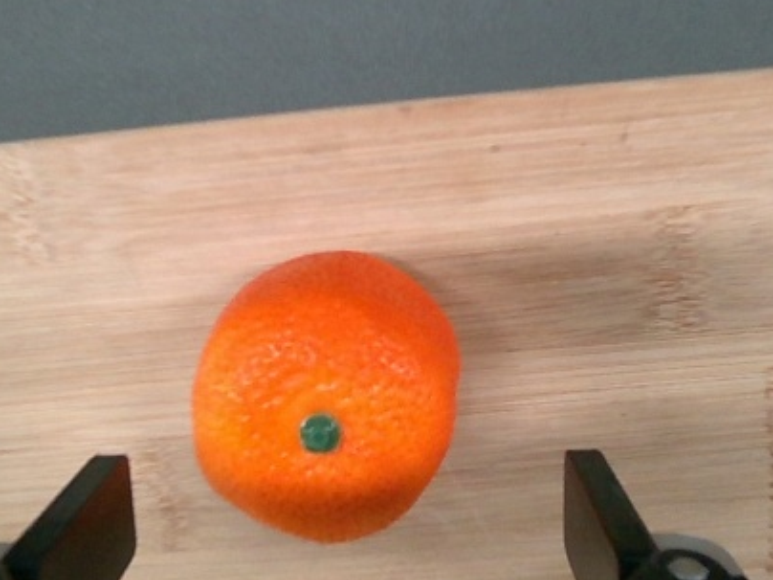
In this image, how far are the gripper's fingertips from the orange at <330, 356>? 32 mm
